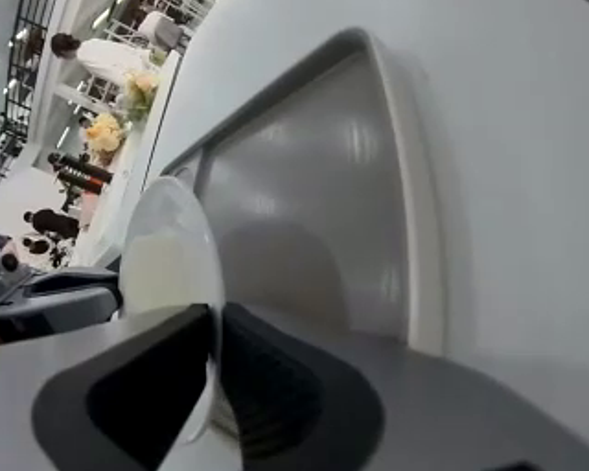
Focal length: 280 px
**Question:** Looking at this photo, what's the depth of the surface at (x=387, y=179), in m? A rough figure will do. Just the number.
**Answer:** 0.13

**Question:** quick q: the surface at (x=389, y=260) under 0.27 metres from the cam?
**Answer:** yes

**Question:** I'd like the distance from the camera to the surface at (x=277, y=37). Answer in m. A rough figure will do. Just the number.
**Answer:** 0.28

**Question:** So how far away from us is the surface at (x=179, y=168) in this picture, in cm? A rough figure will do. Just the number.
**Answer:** 32

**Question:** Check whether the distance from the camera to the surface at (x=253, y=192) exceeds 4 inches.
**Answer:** yes

